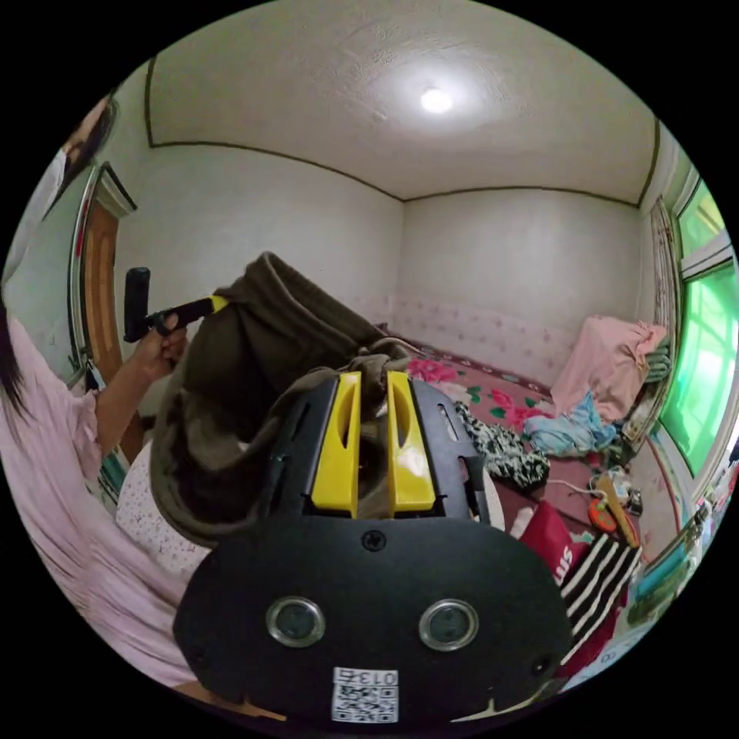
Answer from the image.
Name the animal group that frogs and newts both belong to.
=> Amphibians
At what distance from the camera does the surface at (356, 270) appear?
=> 8.0 ft
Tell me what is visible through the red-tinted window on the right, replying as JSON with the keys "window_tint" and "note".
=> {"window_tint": "green", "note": "The window on the right looks green, not red, and nothing distinct can be made out through it."}
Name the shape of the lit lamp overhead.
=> Round
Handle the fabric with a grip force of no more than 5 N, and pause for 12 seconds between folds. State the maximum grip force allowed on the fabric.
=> The grip force must not exceed 5 N.
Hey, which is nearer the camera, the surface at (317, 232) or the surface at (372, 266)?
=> The surface at (317, 232)
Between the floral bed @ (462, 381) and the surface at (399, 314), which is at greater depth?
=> The surface at (399, 314)
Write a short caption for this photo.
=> Handling a dark garment in a bedroom
